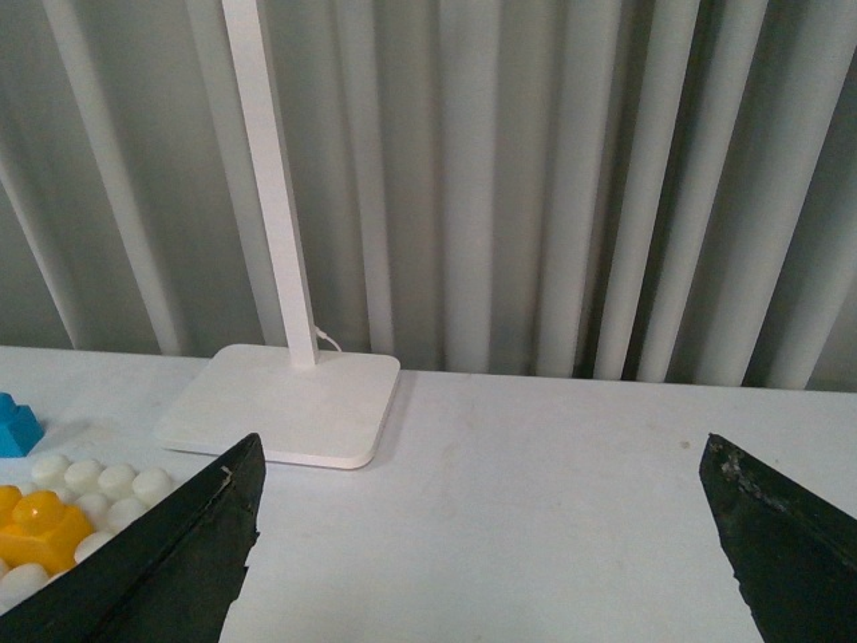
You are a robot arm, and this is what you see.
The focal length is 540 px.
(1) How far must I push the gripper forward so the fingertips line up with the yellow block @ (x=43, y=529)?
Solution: Roughly 15 centimetres
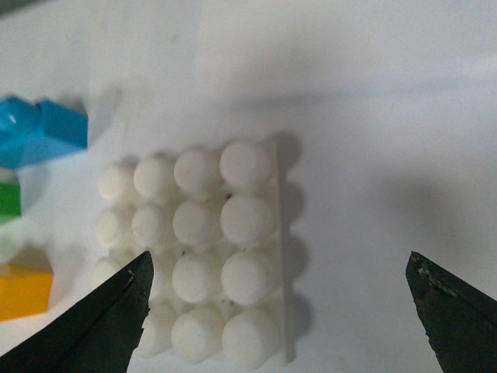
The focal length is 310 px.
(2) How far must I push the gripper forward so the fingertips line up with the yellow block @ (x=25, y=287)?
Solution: Roughly 7 centimetres
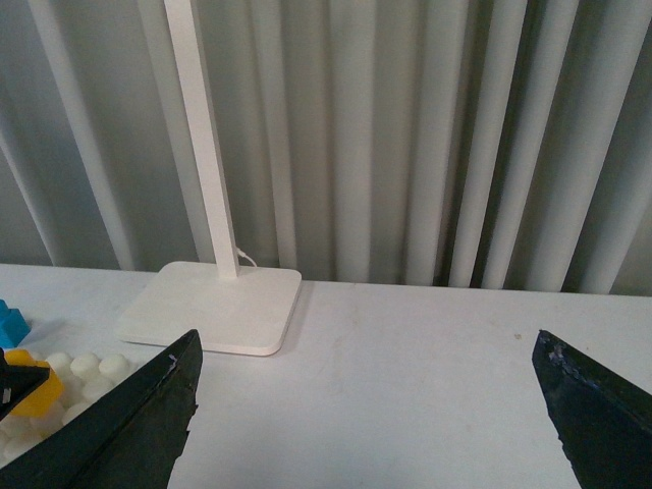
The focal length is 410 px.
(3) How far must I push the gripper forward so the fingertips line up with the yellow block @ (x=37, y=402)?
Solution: Roughly 14 centimetres
